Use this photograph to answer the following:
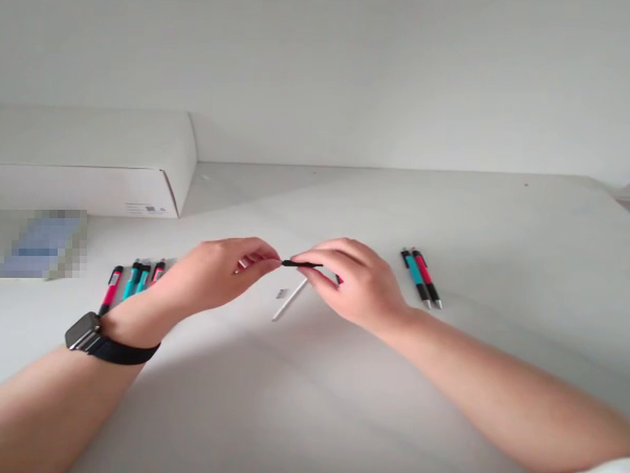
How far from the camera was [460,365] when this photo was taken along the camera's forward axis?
316 mm

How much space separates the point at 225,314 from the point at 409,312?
0.742 feet

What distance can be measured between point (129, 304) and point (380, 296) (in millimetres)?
236

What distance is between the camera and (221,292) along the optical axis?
0.992 feet

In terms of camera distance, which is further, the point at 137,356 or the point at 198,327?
the point at 198,327

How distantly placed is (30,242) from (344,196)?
52.1 centimetres

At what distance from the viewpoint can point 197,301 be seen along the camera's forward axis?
0.283 meters

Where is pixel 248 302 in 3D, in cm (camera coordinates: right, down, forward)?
(-9.1, 11.9, 42.3)

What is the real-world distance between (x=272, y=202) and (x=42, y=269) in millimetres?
386

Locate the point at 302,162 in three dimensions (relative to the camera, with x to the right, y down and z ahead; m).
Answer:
(-0.028, -0.187, 0.663)

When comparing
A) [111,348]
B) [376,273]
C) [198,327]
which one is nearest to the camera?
[111,348]

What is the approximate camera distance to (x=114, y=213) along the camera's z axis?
495 millimetres

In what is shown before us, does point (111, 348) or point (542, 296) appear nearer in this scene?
point (111, 348)

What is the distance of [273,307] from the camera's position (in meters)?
0.420

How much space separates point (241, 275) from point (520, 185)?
0.663m

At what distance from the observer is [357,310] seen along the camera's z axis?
334 mm

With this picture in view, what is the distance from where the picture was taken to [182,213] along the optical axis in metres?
0.553

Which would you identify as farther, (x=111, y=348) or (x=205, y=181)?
(x=205, y=181)

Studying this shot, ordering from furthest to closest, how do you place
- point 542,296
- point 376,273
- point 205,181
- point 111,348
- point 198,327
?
point 205,181, point 542,296, point 198,327, point 376,273, point 111,348

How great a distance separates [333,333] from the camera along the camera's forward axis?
1.285ft

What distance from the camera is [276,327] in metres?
0.395

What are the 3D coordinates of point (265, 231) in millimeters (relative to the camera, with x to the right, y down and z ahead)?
(-85, -10, 542)

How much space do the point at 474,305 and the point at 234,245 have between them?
13.74 inches
